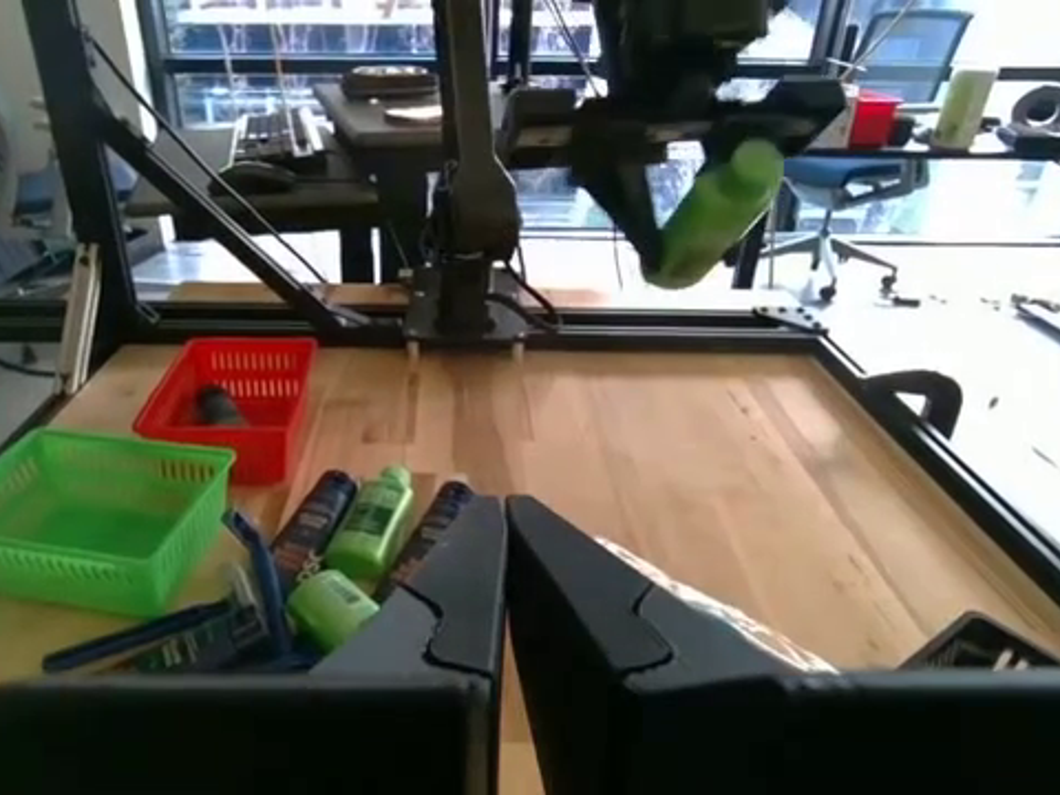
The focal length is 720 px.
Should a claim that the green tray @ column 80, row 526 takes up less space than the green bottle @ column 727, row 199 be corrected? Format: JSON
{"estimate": "yes"}
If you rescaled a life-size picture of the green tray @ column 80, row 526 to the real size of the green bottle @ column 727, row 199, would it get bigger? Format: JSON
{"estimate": "no"}
